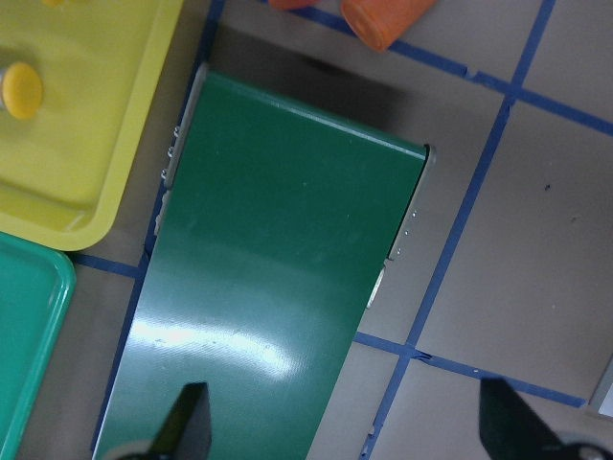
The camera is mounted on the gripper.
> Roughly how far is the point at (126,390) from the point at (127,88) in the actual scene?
0.220 metres.
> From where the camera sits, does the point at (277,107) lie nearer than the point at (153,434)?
Yes.
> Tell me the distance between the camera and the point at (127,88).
0.333 metres.
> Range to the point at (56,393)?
0.383 metres.
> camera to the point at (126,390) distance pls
0.314 metres.
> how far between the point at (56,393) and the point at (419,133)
0.376 metres.
